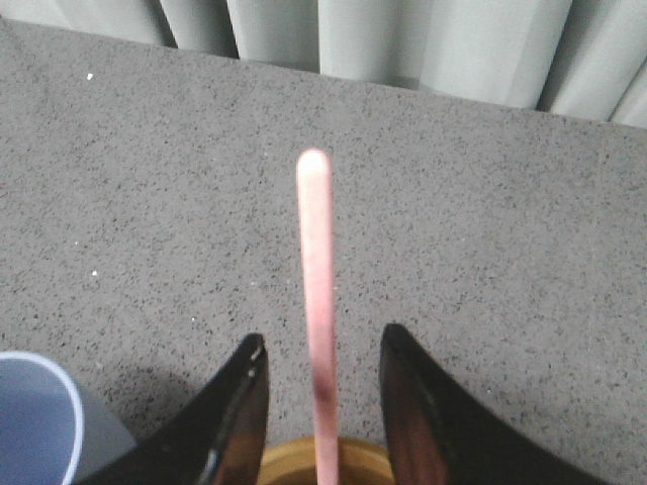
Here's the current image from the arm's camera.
1. i need the depth for the spot at (382, 152)
(in m)
0.387
2. the spot at (440, 246) or the spot at (75, 153) nearer to camera
spot at (440, 246)
3. The spot at (256, 325) is how far from the spot at (268, 399), in m?
0.213
4. How far is the spot at (268, 399) from me, looking through this camera, in m?
0.102
5. Depth estimate for the spot at (242, 410), please. (in m)
0.081
6. What's the additional depth of the spot at (443, 77) compared with the spot at (256, 325), in m?
0.113
